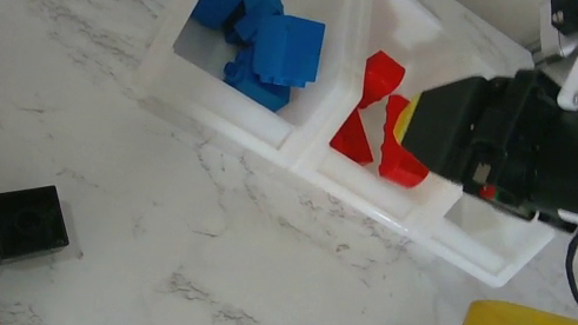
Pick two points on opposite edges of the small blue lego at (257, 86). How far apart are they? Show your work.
Real span ~ 4.7 cm
Opposite edges: (235, 60), (278, 110)
Span in pixels = sqrt((278 - 235)**2 + (110 - 60)**2) = 66 px
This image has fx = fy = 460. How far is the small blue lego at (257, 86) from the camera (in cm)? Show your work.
Distance = focal length * real span / span in pixels = 460 * 4.7 / 66 = 32.8 cm
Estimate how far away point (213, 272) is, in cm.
29.2
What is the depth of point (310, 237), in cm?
34.5
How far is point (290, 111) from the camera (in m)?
0.326
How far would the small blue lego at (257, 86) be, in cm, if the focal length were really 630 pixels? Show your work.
Distance = focal length * real span / span in pixels = 630 * 4.7 / 66 = 44.9 cm
